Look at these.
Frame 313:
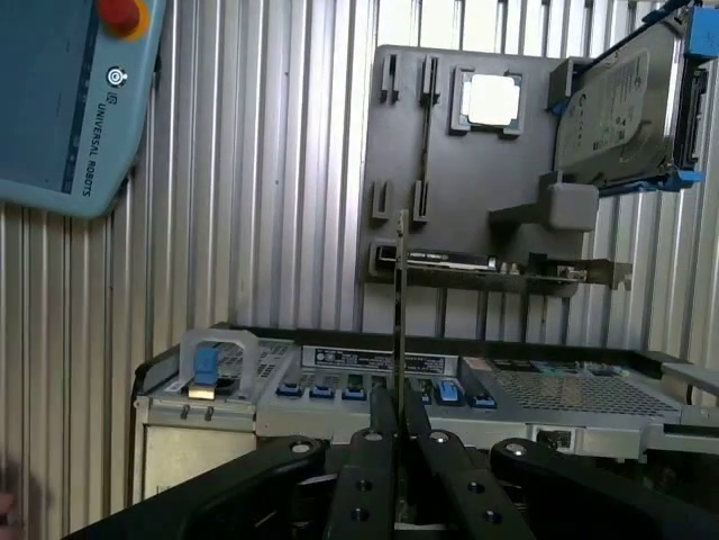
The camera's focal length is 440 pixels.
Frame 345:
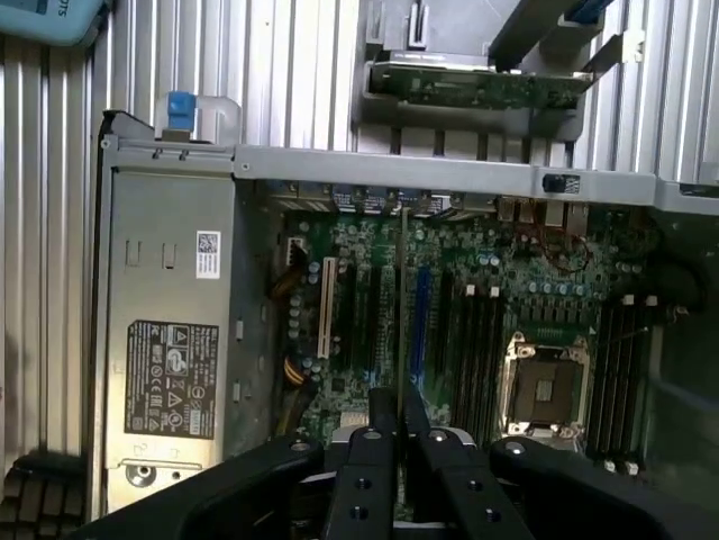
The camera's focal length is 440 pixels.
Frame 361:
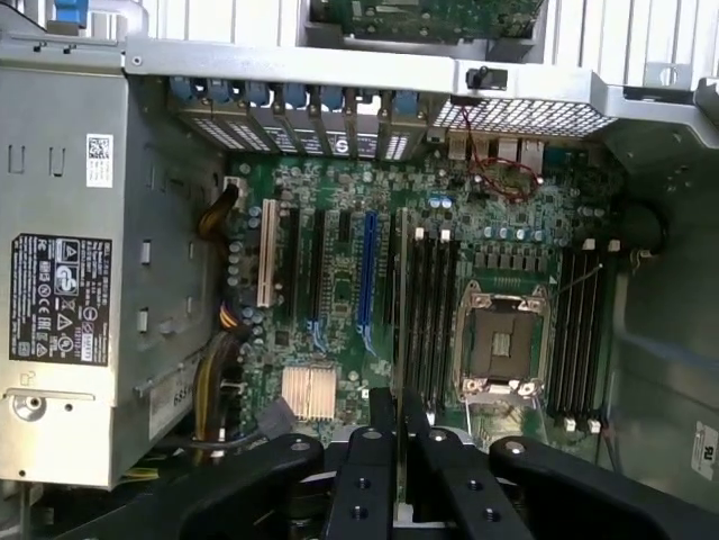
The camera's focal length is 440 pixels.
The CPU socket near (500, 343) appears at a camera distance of 36.8 cm.
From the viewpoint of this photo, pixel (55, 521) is 31.7 cm away.
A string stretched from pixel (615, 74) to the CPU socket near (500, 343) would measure 25.2 cm.
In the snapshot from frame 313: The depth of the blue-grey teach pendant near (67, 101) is 37.3 cm.
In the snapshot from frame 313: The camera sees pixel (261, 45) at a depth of 40.7 cm.
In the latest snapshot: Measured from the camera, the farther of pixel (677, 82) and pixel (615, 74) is pixel (615, 74).
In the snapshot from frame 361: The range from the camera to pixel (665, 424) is 30.7 cm.
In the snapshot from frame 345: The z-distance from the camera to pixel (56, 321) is 40.3 cm.
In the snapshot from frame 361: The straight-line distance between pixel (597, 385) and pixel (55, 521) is 43.2 cm.
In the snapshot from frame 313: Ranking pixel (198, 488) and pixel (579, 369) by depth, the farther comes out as pixel (579, 369).
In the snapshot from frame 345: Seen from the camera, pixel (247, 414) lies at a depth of 29.9 cm.
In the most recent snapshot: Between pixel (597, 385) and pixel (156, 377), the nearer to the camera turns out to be pixel (156, 377).
